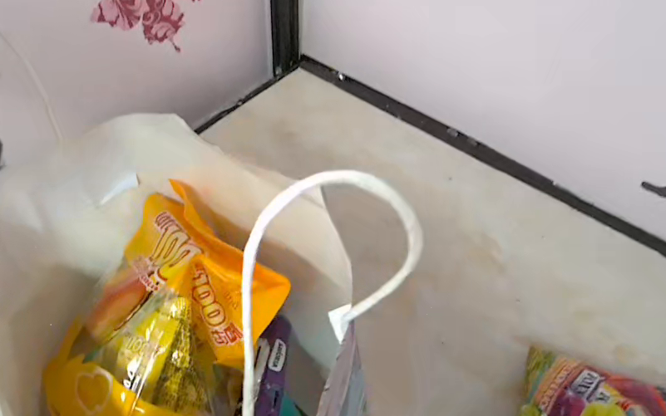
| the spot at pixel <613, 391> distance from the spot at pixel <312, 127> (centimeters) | 39.9 |
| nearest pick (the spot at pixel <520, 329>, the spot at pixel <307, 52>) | spot at pixel <520, 329> |
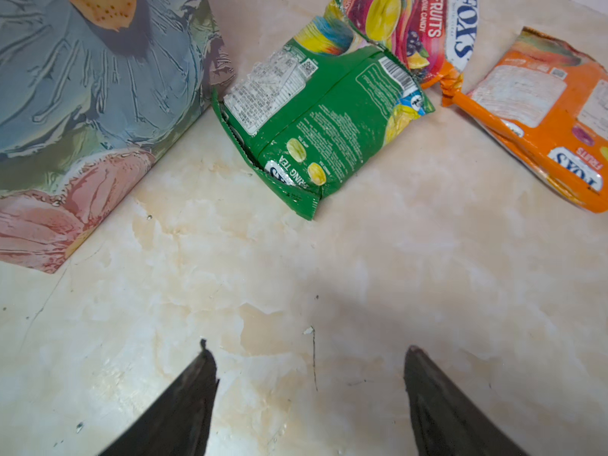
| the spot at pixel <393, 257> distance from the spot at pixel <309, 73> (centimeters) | 14.8 |
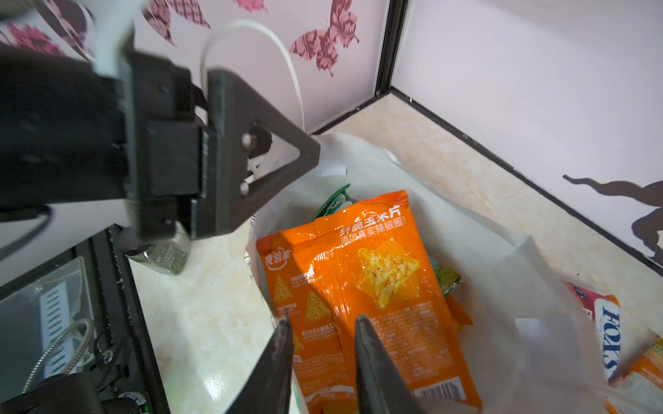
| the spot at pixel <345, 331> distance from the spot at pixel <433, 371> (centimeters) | 6.2 |
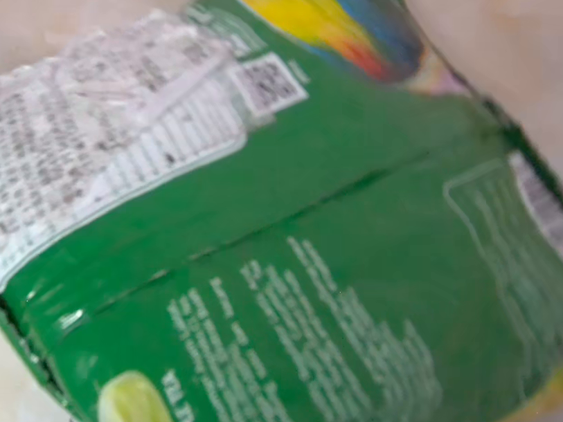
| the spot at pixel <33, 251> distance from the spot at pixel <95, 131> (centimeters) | 2.7 |
